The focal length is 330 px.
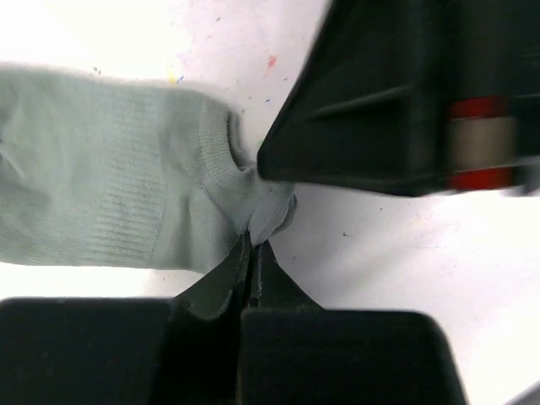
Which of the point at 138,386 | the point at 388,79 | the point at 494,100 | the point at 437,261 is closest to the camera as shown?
the point at 138,386

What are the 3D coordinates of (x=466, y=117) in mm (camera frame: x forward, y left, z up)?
(65, -39, 17)

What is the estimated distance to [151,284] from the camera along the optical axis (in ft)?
0.512

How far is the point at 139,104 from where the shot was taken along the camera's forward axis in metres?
0.147

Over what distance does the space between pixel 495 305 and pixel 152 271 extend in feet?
0.661

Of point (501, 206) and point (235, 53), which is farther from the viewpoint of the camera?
point (501, 206)

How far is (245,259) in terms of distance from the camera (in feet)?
0.371

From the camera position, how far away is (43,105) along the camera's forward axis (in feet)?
0.458

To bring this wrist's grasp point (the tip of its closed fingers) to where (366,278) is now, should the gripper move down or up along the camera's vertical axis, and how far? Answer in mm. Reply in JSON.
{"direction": "down", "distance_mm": 22}

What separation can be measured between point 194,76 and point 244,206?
6.4 cm

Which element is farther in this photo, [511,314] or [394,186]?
[511,314]

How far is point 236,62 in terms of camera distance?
0.155 metres

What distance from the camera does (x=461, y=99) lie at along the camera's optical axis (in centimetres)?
6.6

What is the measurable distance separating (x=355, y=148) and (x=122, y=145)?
104 millimetres

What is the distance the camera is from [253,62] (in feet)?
0.514

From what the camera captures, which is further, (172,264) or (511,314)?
(511,314)

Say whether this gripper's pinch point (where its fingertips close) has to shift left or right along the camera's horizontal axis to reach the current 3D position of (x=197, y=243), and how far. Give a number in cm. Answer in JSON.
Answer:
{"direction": "left", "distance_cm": 2.7}

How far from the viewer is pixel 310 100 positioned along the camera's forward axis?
108 mm

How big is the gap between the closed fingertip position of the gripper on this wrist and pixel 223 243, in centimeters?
1.5

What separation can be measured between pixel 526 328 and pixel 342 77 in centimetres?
21.4

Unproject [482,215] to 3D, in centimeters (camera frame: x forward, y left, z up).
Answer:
(19.2, -12.5, -0.6)

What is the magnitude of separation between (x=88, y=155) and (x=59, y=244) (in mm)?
41

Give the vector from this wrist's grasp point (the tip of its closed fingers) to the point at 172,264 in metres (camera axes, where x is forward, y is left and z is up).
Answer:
(0.004, 0.039, -0.010)

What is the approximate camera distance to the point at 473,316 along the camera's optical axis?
0.198 meters

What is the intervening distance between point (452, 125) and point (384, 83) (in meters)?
0.025

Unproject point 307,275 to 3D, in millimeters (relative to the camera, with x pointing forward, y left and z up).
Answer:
(173, -20, -37)

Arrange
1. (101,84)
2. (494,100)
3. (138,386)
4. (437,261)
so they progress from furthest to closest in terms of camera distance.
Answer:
(437,261) > (101,84) > (494,100) > (138,386)
